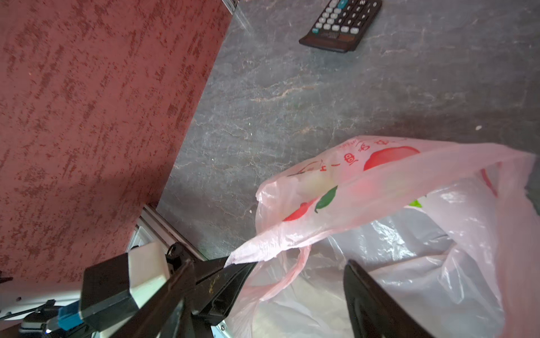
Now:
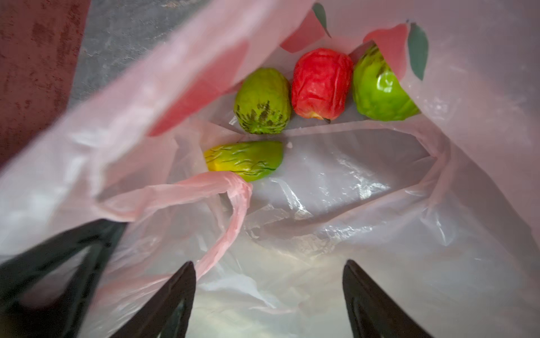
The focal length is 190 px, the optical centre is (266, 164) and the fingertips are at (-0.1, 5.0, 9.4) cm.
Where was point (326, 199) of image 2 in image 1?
[365, 256]
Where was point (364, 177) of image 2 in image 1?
[396, 244]
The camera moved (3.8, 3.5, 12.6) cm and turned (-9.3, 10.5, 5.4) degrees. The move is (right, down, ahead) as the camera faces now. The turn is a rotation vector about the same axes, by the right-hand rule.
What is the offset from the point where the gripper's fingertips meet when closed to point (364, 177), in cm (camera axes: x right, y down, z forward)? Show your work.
Same point in image 1: (396, 244)
Lens distortion: small, but non-square pixels can throw off triangulation
Estimated depth ≈ 22.9 cm
Right of the camera = (x - centre x) · depth / focal length = (364 - 266) · 22.9 / 190 = 11.8 cm
Down from the camera = (y - centre y) · depth / focal length = (177 - 164) · 22.9 / 190 = 1.6 cm
From the fingertips = (right, down, depth) - fingertips = (11.8, 1.6, 22.9) - (-0.1, 5.0, 9.4) = (11.9, -3.4, 13.5) cm
Between the fingers? no
